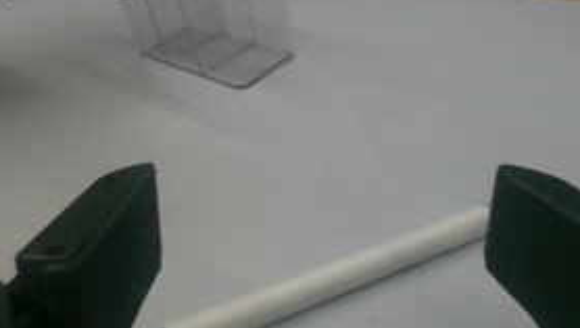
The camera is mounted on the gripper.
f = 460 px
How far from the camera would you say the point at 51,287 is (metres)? 0.059 metres
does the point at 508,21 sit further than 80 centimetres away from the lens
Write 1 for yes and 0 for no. 0
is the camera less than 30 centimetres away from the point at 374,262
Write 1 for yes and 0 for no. 1
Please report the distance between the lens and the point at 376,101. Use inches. 11.1 inches
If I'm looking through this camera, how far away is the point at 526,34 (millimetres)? 332 millimetres
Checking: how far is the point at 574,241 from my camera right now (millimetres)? 75 millimetres
